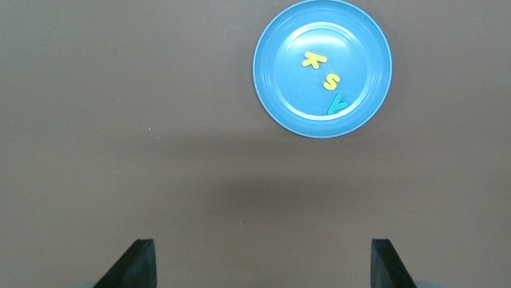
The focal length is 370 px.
Can you see if the blue plate seen at (x=365, y=43) is left of the fingertips? Return JSON.
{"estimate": false}
how much further forward from the jaw tips to the blue plate seen at (x=365, y=43)
Use millimetres. Return JSON.
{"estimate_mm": 379}
How far should the fingers shift up or down, in the wrist frame, to be in line with the blue plate seen at (x=365, y=43) in millimetres? Return JSON. Count down as positive.
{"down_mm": -124}
